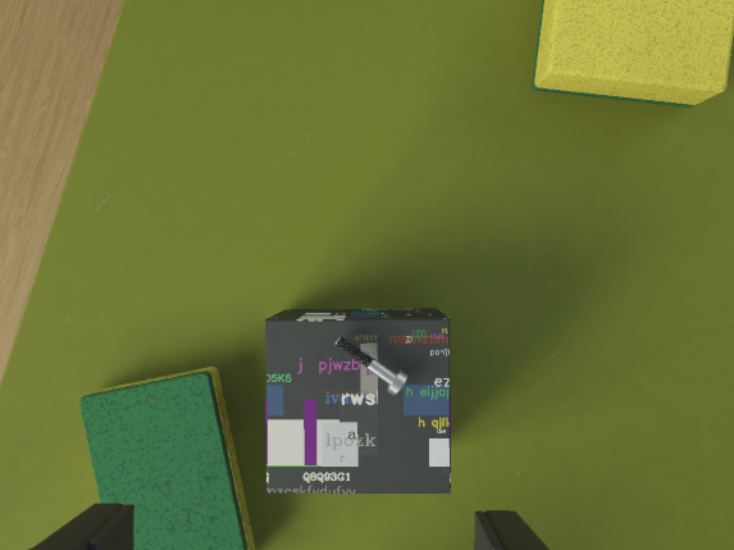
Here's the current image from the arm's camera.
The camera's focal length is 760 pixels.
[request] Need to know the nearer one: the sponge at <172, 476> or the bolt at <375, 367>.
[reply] The bolt.
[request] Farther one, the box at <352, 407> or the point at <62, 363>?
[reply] The point at <62, 363>.
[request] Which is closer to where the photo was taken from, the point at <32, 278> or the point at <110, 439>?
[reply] The point at <110, 439>.
